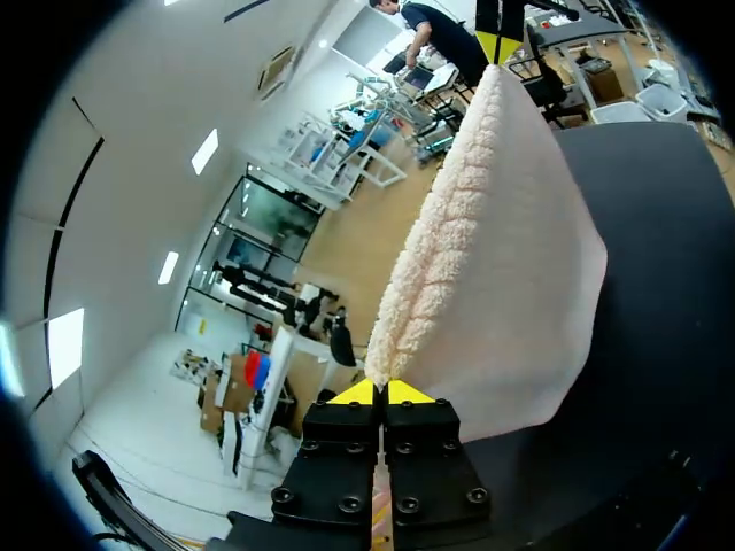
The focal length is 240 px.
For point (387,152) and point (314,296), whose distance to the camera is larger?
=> point (387,152)
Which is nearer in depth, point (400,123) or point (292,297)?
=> point (292,297)
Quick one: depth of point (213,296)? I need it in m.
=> 3.4 m
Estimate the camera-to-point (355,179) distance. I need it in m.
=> 3.7 m
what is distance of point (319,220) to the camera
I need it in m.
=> 4.4 m
